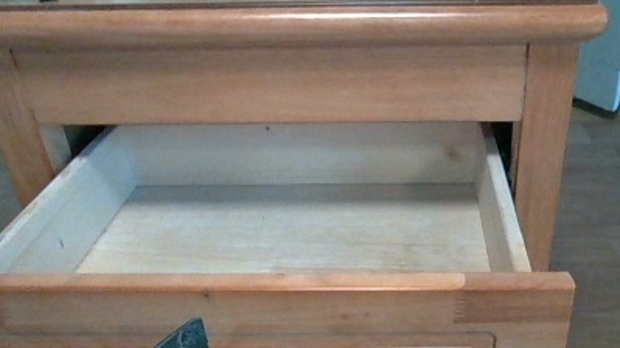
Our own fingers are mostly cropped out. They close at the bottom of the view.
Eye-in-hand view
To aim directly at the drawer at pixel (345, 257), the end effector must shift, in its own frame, down.
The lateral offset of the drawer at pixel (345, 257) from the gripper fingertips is 5.4 centimetres to the left.
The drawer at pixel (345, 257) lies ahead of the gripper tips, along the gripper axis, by 33.6 centimetres.
